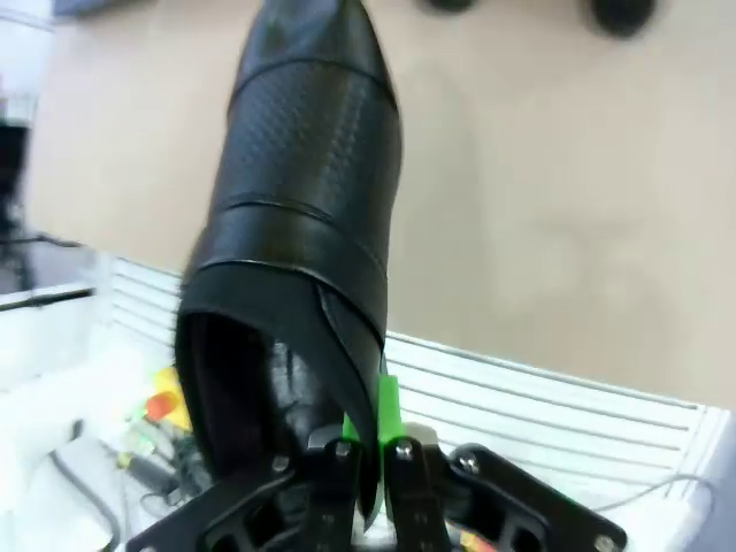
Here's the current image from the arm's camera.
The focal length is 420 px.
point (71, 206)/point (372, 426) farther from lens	point (71, 206)
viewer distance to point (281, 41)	16.4 centimetres
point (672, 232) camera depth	27.8 centimetres
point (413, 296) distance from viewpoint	35.7 centimetres
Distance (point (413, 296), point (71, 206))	51.1 centimetres
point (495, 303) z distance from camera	33.5 centimetres
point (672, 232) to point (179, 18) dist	57.1 centimetres
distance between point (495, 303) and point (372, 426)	23.6 centimetres
